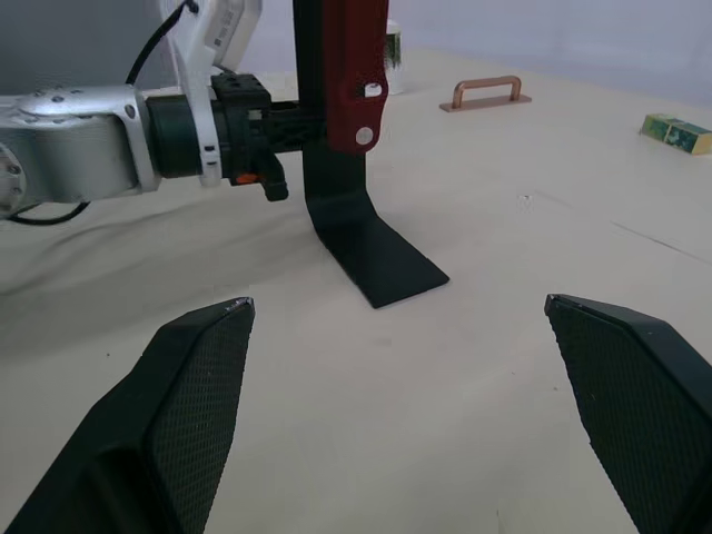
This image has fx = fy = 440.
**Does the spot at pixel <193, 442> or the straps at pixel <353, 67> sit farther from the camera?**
the straps at pixel <353, 67>

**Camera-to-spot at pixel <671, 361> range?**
approx. 0.066 m

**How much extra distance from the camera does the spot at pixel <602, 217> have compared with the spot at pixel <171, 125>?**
approx. 0.096 m

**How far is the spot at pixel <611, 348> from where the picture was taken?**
approx. 0.078 m

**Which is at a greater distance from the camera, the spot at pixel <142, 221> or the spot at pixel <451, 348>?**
the spot at pixel <142, 221>

